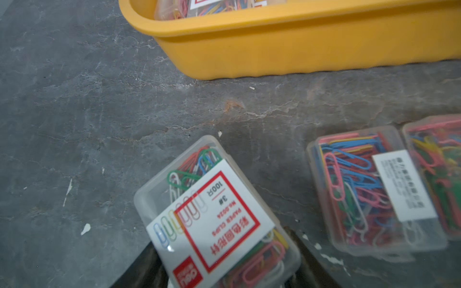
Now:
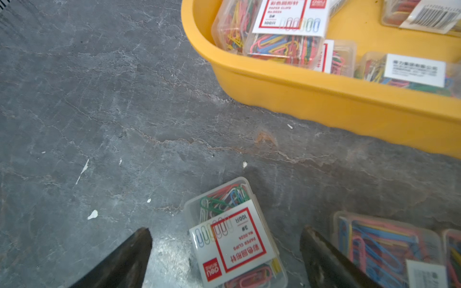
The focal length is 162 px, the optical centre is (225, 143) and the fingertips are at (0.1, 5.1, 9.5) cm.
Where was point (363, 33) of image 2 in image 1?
out of view
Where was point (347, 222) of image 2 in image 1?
[317, 145]
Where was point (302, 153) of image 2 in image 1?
[269, 107]
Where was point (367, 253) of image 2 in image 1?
[340, 164]
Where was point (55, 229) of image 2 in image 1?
[50, 256]
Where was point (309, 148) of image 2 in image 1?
[273, 101]
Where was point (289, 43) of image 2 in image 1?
[225, 9]
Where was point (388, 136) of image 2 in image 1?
[332, 64]
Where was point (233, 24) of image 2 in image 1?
[172, 6]
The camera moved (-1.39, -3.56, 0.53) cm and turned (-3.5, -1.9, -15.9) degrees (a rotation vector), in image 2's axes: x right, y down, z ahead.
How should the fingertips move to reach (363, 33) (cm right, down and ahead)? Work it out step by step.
In image 1: out of view, so can't triangulate
Depth ≈ 15.6 cm
Right of the camera ≈ 13.3 cm
Down from the camera ≈ -10.0 cm
From the fingertips = (right, down, depth) - fingertips = (13.3, -10.0, 15.6) - (0.1, 5.1, 9.5) = (13.2, -15.1, 6.1) cm
Between the fingers? no
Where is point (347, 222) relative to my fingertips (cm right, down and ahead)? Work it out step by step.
In image 1: (317, 145)
Lens distortion: small, but non-square pixels can throw off triangulation
Depth ≈ 10.3 cm
Right of the camera ≈ 7.8 cm
Down from the camera ≈ 4.7 cm
From the fingertips = (right, down, depth) - fingertips = (7.8, 4.7, 10.3) - (0.1, 5.1, 9.5) = (7.7, -0.4, 0.8) cm
Between the fingers? no
